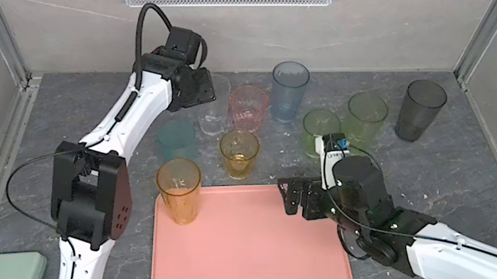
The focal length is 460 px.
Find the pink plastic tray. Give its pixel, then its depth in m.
(241, 245), 0.927 m
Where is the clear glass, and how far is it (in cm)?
(211, 125), 109.4 cm
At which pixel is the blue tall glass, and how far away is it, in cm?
(289, 82), 103.4 cm
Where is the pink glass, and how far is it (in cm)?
(249, 104), 110.9 cm
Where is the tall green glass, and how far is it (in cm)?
(366, 115), 99.8 cm
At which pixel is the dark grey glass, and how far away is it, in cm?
(424, 99), 100.5 cm
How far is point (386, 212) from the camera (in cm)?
67.4
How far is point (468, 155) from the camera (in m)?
1.076
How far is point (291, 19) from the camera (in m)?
1.154
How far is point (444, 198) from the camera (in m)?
1.003
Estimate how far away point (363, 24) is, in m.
1.156
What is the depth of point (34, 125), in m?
1.137
